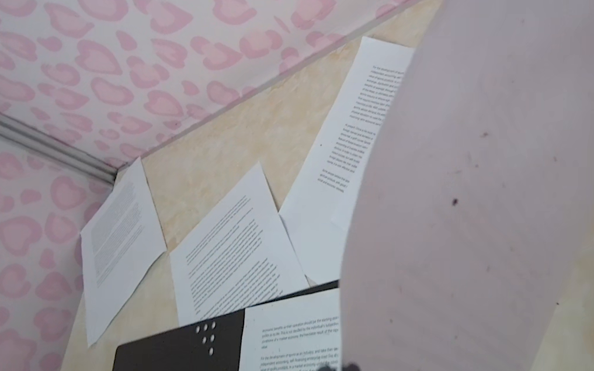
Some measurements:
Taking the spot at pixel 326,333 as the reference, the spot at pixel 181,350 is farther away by 14.3 cm.
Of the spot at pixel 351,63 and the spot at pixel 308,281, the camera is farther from the spot at pixel 351,63.
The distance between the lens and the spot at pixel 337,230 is 45.5 cm.
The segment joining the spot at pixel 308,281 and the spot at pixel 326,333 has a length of 6.2 cm.
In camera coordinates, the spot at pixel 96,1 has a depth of 59.6 cm.
